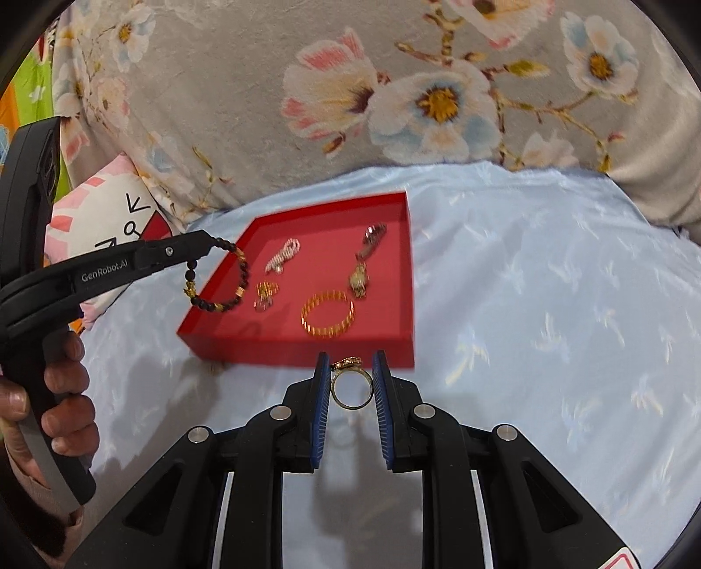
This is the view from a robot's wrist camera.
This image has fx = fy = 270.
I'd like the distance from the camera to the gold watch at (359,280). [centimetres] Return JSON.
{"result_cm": 29.0}
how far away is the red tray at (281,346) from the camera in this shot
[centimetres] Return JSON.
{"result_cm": 21.5}
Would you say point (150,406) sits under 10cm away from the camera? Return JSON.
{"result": false}
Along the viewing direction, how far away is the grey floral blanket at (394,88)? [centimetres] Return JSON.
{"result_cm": 32.5}
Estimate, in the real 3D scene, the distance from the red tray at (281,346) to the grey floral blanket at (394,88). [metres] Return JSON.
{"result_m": 0.397}
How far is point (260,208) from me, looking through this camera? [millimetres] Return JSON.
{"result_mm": 515}
